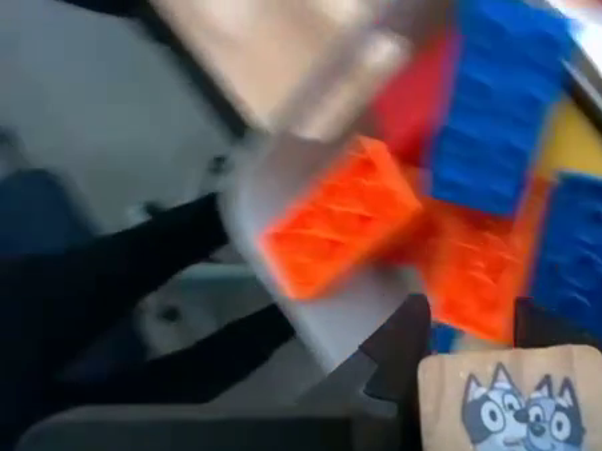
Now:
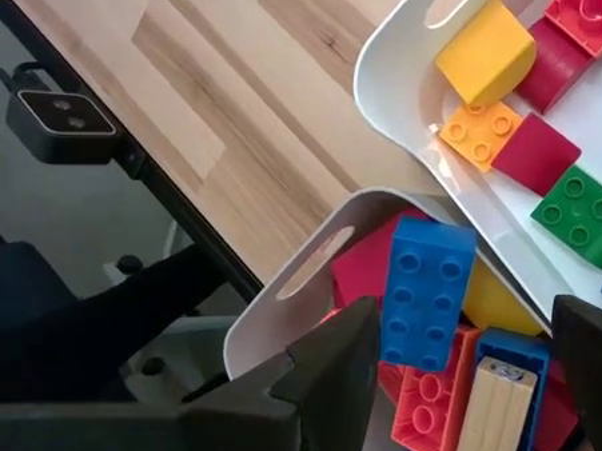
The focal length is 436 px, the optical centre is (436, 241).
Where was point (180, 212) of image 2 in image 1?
[200, 80]
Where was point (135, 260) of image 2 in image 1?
[159, 204]
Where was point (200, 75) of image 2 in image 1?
out of view
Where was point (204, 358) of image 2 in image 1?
[220, 307]
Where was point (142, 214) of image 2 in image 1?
[167, 159]
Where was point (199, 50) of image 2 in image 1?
out of view
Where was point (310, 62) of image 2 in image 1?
out of view
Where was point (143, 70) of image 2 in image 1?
out of view
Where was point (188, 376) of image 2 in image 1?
[203, 324]
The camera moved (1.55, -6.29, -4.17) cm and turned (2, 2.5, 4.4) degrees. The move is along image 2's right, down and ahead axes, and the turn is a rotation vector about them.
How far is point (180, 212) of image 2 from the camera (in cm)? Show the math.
Match in image 1: (200, 80)
Lens distortion: small
With the camera's turn undone = (200, 80) rotated by (-2, -2.5, -4.4) degrees = (166, 113)
Parallax in y = 113 - 212 = -99 px
Pixels from centre = 113 - 241 = -128 px
Depth = (focal length * move down - pixels from centre * move ahead) / parallax = (436 * (-6.29) - (-128) * (-4.17)) / (-99) = (-2742.44 - 533.76) / (-99) = -3276.2 / (-99) = 33.1 cm
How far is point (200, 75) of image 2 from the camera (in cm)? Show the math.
Match in image 1: out of view, so can't triangulate
Estimated depth ~ 29.5 cm
